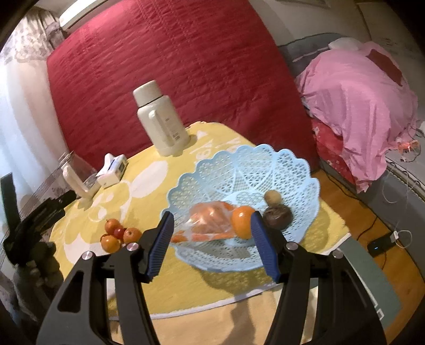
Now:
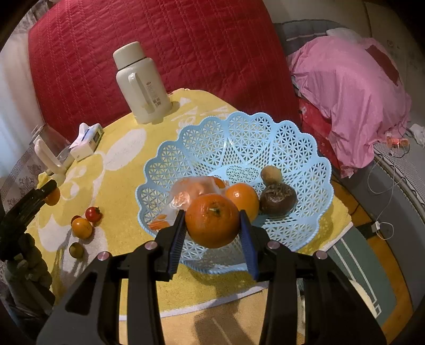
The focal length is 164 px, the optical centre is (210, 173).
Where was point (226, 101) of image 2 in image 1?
[239, 131]
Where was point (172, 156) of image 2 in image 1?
[191, 186]
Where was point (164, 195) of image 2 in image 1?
[184, 217]
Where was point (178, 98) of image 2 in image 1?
[196, 131]
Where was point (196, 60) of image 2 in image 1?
[210, 91]
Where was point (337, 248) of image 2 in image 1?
hidden
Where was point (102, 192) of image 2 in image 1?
[129, 216]
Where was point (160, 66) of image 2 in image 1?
[177, 99]
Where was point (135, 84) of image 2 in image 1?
[155, 120]
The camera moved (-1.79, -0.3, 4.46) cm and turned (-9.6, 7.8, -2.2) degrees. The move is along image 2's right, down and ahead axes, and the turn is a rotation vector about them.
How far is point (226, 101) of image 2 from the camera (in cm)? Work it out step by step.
Same point in image 1: (239, 131)
Lens distortion: too large to triangulate
Depth by eye ≈ 92.9 cm
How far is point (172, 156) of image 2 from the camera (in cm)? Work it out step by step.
Same point in image 1: (191, 186)
Lens distortion: small
With the camera's turn undone = (191, 186) rotated by (9.6, -7.8, 2.2) degrees = (168, 157)
Parallax in x = 168 - 172 = -4 px, too small to triangulate
Depth by eye ≈ 23.2 cm
